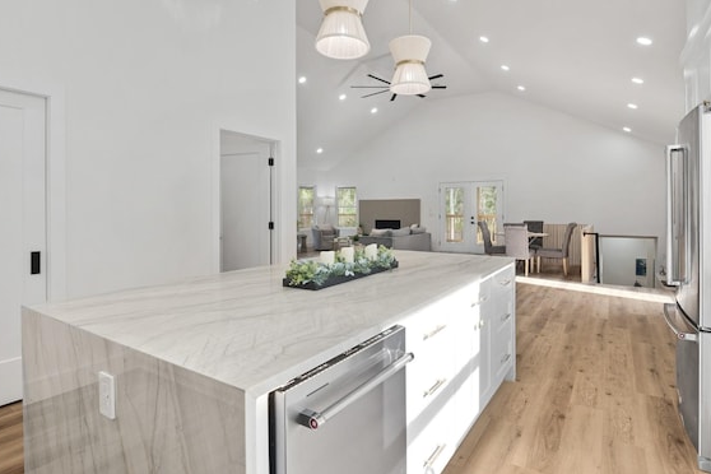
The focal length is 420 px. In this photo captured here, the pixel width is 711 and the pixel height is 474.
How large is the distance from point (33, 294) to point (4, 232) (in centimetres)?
43

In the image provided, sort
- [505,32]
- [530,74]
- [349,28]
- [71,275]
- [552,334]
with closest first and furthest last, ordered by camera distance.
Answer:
[349,28] < [71,275] < [552,334] < [505,32] < [530,74]

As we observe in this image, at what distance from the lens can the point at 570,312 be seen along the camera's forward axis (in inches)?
191

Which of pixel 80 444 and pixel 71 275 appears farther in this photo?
pixel 71 275

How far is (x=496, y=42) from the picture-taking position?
5.58 meters

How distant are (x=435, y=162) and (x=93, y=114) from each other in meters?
9.38

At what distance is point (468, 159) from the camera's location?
1073 centimetres

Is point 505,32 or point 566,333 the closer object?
point 566,333

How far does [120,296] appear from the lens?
167 centimetres

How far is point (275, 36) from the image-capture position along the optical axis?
4322 mm

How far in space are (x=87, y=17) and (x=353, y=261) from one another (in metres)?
2.52

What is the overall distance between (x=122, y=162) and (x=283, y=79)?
6.71 feet

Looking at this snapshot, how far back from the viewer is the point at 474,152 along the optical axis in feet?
34.8

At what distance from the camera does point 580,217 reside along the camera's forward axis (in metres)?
9.20

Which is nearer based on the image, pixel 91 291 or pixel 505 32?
pixel 91 291

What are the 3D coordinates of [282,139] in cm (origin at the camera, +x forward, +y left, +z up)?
(449, 79, 106)

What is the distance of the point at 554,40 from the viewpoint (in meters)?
4.58

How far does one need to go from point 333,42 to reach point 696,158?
76.1 inches

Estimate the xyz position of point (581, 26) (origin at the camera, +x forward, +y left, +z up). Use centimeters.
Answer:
(398, -223, 208)

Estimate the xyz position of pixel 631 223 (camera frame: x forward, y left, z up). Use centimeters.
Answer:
(869, -590, 29)

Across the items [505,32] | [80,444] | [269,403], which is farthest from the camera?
[505,32]

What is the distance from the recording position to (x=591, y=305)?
5211 millimetres

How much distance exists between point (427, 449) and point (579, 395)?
1.62 meters
